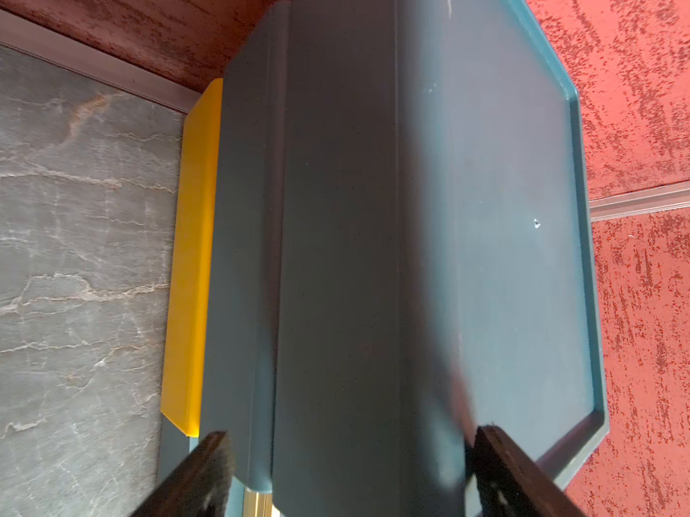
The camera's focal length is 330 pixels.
Prompt: From this vantage point, how far off is the point at [561, 449]? Use millimeters. Leave out the unit.
Response: 143

Prompt: please estimate depth for the point at [523, 63]
Use millimeters. Leave out the unit.
Response: 152

Prompt: Between the point at [405, 338] and the point at [611, 173], what's closest to the camera?
Response: point at [405, 338]

Prompt: In the actual world, the point at [523, 63] is how far from the point at [521, 188]? Use millimeters. Leave out the unit.
Response: 60

